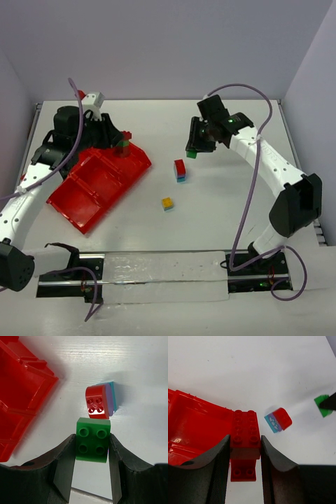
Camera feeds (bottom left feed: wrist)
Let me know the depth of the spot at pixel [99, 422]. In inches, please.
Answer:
Roughly 5.6in.
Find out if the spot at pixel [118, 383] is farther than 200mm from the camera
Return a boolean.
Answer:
True
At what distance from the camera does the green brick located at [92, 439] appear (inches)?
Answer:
Roughly 5.6in.
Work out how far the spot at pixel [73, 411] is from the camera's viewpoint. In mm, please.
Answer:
Roughly 363mm.
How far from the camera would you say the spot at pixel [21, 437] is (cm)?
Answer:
Roughly 47.7cm.
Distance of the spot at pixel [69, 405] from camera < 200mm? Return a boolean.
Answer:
False
